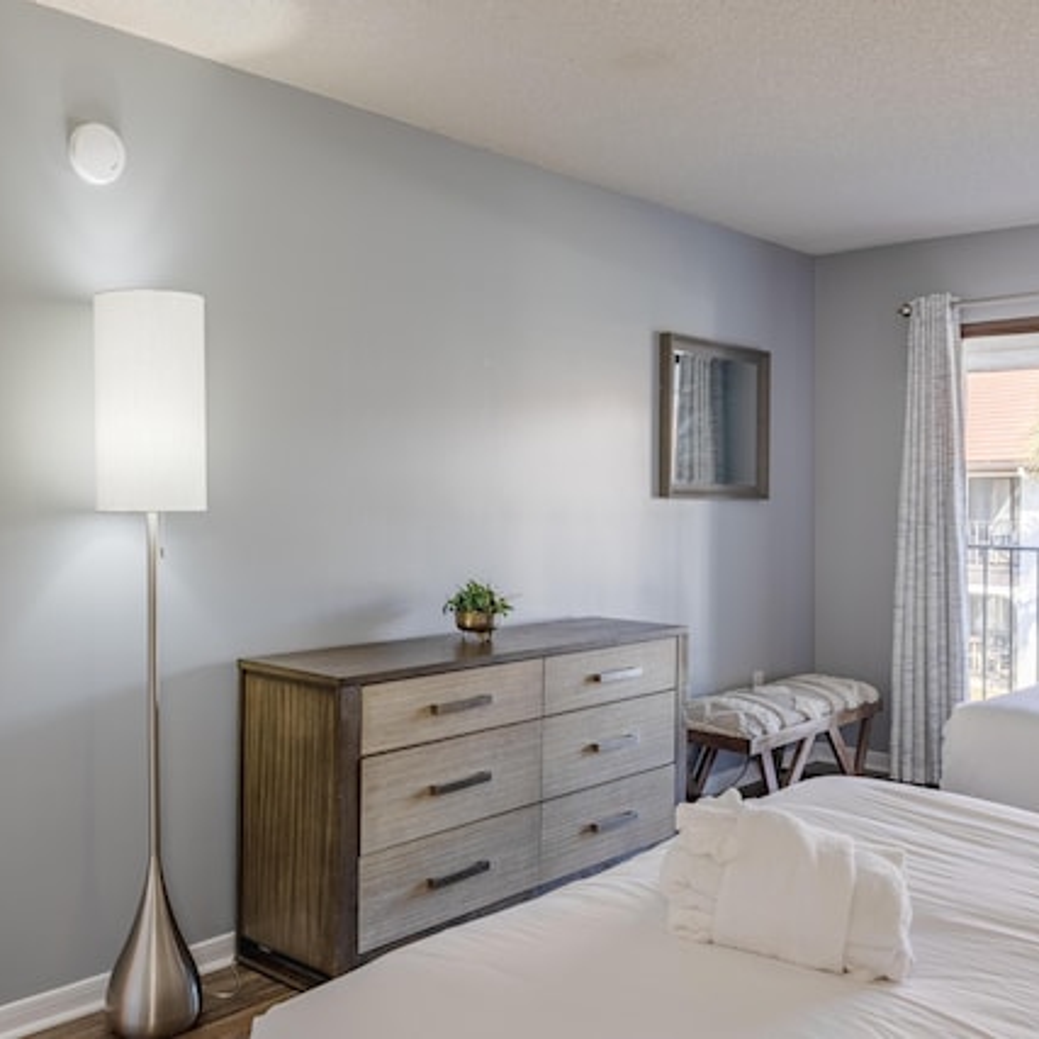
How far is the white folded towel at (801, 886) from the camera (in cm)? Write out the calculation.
Edge pixels: (666, 853), (912, 916)
True span ≈ 37.1 cm
Span in the image = √((912 − 666)² + (916 − 853)²) = 254 px
Focal length ≈ 1090 px
Depth = focal length × true span / span in the image = 1090 × 37.1 / 254 = 159.2 cm
